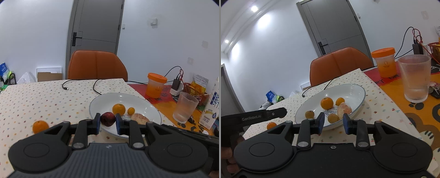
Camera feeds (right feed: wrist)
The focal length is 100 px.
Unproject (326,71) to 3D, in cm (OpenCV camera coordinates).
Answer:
(-5.0, -13.6, 73.4)

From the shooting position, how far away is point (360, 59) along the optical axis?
2.383 ft

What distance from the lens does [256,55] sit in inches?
64.05

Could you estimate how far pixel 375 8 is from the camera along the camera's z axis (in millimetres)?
784

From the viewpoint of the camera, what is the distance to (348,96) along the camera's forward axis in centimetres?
31.9

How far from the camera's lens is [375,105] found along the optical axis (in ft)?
0.800

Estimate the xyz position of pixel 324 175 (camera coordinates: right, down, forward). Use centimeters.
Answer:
(-0.4, 3.8, 3.4)

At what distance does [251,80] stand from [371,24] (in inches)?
102.63

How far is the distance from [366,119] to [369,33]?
59.22 inches

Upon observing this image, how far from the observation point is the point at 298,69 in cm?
177.7

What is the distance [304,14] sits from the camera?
4.567 feet

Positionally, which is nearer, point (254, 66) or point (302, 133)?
point (302, 133)

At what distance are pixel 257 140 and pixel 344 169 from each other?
5.8 cm

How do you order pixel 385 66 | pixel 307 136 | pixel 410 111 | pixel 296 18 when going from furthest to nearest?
pixel 296 18, pixel 385 66, pixel 410 111, pixel 307 136

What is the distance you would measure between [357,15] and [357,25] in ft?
0.598

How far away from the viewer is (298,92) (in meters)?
1.863

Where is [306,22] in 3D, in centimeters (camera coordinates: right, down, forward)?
(-46.3, -119.2, 145.0)

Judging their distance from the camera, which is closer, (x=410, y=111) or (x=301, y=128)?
(x=301, y=128)

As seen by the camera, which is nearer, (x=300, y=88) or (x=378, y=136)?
(x=378, y=136)

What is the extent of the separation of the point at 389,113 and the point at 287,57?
1905 mm

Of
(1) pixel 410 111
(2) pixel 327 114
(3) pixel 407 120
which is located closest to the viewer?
(3) pixel 407 120

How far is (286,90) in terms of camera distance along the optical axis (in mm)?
1918

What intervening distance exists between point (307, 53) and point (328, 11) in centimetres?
87.1
